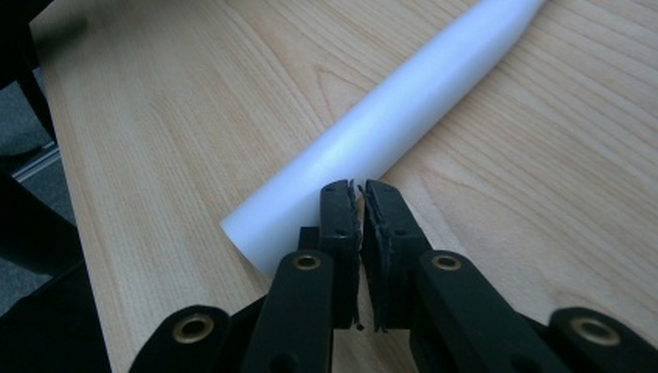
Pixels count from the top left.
The point at (654, 249) is how far from the camera?
a. 9.8 centimetres b. 20.8 centimetres c. 30.4 centimetres d. 14.3 centimetres
a
The point at (564, 92) is how far from the camera?
a. 6.2 centimetres b. 26.1 centimetres c. 12.7 centimetres d. 3.0 centimetres
c
The point at (623, 19) is how far from the camera?
a. 23.9 centimetres b. 7.9 centimetres c. 13.8 centimetres
c
